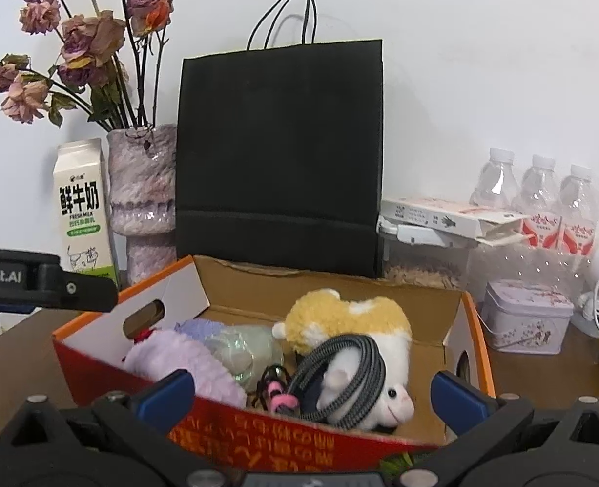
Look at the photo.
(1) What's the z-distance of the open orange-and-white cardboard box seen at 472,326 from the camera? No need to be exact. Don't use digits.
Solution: twenty-seven centimetres
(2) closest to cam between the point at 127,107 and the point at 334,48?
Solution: the point at 334,48
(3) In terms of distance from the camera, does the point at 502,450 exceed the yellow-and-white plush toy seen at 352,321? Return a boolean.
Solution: false
